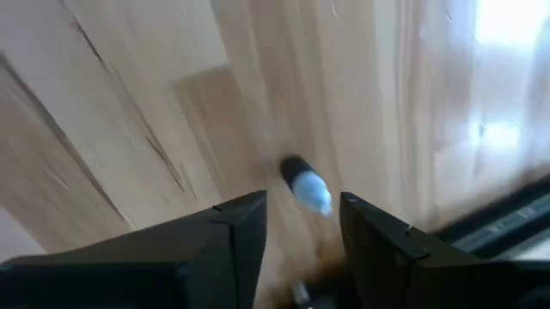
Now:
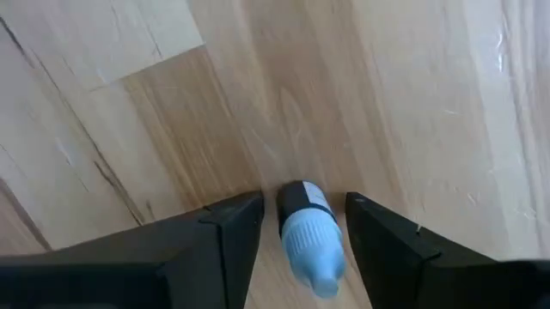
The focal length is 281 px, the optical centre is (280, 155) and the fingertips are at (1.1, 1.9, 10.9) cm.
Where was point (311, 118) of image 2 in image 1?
[291, 114]
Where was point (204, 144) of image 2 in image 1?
[224, 129]
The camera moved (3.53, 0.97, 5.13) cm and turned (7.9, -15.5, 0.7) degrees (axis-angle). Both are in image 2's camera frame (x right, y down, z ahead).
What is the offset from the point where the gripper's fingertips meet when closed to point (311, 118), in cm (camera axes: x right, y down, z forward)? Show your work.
In image 1: (291, 114)
Lens distortion: small
With the camera's turn undone = (291, 114) rotated by (-7.9, 15.5, -0.7) degrees = (369, 152)
Disparity in x = 369 - 311 = 58 px
Pixels from centre = 369 - 280 = 89 px
Depth = (focal length * move right - pixels from centre * move ahead) / disparity = (281 * 3.53 - 89 * 5.13) / 58 = (991.93 - 456.57) / 58 = 535.36 / 58 = 9.2 cm
Right of the camera = (x - centre x) * depth / focal length = (311 - 280) * 9.2 / 281 = 1.0 cm
Down from the camera = (y - centre y) * depth / focal length = (118 - 155) * 9.2 / 281 = -1.2 cm
From the fingertips = (right, down, depth) - fingertips = (1.0, -1.2, 9.2) - (1.1, 1.9, 10.9) = (-0.1, -3.1, -1.7) cm
Would the fingertips close on that exact spot? no
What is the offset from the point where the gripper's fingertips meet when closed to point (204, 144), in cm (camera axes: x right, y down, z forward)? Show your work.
In image 1: (224, 129)
Lens distortion: small
With the camera's turn undone = (224, 129) rotated by (-7.9, 15.5, -0.7) degrees = (301, 168)
Disparity in x = 301 - 204 = 97 px
Pixels from centre = 301 - 280 = 21 px
Depth = (focal length * move right - pixels from centre * move ahead) / disparity = (281 * 3.53 - 21 * 5.13) / 97 = (991.93 - 107.73) / 97 = 884.2 / 97 = 9.1 cm
Right of the camera = (x - centre x) * depth / focal length = (204 - 280) * 9.1 / 281 = -2.5 cm
Down from the camera = (y - centre y) * depth / focal length = (144 - 155) * 9.1 / 281 = -0.4 cm
From the fingertips = (right, down, depth) - fingertips = (-2.5, -0.4, 9.1) - (1.1, 1.9, 10.9) = (-3.6, -2.3, -1.8) cm
Would the fingertips close on that exact spot? no
